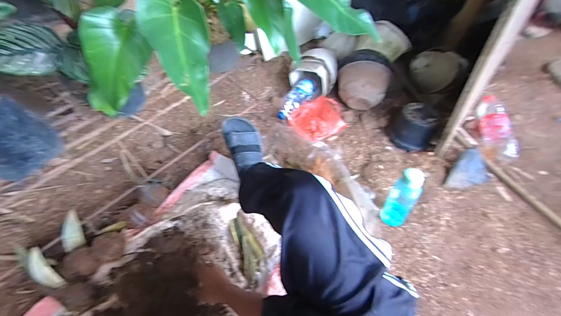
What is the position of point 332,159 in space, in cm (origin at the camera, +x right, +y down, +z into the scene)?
(18.0, 0.4, 85.6)

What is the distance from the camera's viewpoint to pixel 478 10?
1006 millimetres

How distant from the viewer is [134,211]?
759mm

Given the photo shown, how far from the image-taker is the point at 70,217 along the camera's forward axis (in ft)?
2.32

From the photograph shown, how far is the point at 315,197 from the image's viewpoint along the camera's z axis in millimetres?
346

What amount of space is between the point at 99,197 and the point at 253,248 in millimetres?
573

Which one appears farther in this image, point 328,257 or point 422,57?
point 422,57

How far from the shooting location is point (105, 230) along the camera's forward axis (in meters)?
0.74

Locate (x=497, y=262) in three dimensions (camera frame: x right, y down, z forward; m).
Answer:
(0.635, 0.307, 0.731)

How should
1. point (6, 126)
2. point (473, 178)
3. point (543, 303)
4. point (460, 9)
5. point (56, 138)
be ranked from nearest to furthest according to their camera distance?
point (6, 126) < point (56, 138) < point (543, 303) < point (473, 178) < point (460, 9)

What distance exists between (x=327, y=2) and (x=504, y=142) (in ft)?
3.07

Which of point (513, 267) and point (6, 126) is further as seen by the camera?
point (513, 267)

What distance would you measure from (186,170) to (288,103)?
1.639 feet

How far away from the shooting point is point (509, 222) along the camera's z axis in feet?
2.63

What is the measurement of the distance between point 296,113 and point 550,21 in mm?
1772

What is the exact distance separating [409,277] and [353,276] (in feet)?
1.68

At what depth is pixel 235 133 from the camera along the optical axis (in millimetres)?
780

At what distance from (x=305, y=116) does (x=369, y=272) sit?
31.10 inches

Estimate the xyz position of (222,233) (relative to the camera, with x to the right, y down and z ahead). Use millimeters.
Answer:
(-180, 236, 780)

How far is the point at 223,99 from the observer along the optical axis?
3.736 ft

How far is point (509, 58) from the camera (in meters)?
1.29

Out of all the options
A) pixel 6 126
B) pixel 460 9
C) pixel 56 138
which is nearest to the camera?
pixel 6 126

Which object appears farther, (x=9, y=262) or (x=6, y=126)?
(x=9, y=262)
